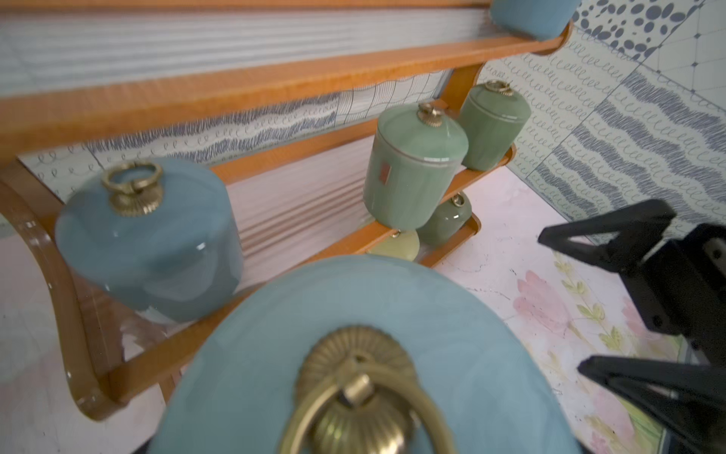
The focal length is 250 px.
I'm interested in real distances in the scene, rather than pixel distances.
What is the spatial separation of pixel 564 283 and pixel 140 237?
0.625 metres

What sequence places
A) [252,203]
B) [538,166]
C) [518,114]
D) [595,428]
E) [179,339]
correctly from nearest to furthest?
1. [179,339]
2. [252,203]
3. [518,114]
4. [595,428]
5. [538,166]

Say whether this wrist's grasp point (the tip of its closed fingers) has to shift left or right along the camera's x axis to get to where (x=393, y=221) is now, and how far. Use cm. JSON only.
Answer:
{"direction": "right", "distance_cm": 3.4}

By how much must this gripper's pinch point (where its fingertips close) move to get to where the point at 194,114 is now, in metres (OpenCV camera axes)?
(-0.064, -0.090, 0.005)

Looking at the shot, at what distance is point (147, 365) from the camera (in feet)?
0.514

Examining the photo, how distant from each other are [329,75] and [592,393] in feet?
1.777

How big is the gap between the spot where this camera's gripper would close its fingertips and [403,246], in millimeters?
220

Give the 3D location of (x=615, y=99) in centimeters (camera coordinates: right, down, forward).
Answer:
(52.3, -23.1, 51.7)

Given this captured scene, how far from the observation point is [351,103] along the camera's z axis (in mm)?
582

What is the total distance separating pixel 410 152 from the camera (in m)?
0.194

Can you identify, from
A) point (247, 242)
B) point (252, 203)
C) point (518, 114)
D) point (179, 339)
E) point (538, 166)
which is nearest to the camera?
point (179, 339)

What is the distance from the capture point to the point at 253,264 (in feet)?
0.689

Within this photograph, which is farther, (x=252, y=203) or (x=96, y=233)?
(x=252, y=203)

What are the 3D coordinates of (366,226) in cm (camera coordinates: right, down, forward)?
(0.8, 0.5, 25.3)

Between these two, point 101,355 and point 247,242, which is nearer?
point 101,355

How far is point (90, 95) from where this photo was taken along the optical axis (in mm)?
86

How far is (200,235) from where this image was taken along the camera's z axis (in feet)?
0.438

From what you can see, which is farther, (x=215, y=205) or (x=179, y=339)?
(x=179, y=339)

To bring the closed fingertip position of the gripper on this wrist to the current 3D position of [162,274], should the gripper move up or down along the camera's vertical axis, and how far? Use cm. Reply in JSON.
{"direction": "up", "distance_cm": 2.6}

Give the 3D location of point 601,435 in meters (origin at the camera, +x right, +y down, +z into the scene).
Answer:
(0.337, 0.278, 0.352)

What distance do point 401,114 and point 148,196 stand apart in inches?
7.04

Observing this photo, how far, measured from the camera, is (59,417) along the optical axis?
246mm

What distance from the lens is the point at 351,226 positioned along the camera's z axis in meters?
0.251

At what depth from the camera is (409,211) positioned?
0.234 metres

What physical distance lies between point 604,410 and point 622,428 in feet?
0.090

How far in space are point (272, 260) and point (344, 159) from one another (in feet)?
0.476

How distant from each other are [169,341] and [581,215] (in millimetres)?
839
